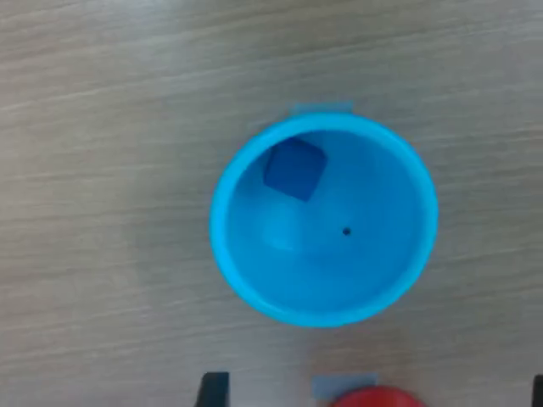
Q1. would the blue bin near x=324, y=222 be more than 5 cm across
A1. yes

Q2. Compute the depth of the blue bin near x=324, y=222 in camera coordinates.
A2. around 30.2 cm

